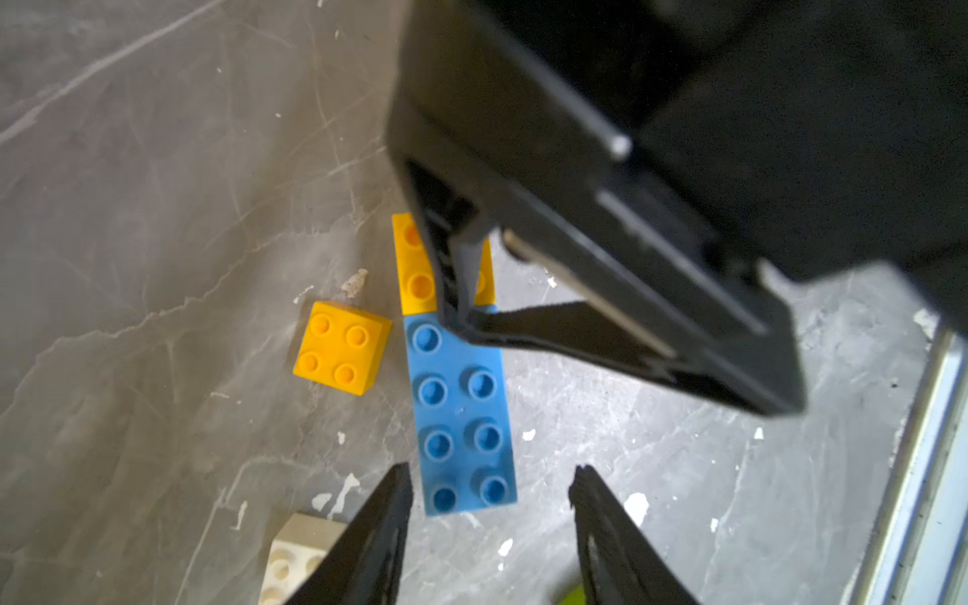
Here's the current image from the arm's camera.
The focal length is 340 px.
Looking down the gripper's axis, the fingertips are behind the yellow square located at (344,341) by 6.1 centimetres.
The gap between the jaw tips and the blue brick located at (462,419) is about 2.0 centimetres.
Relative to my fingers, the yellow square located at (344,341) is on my left.
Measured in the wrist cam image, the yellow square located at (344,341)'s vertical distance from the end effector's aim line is 0.5 centimetres up.
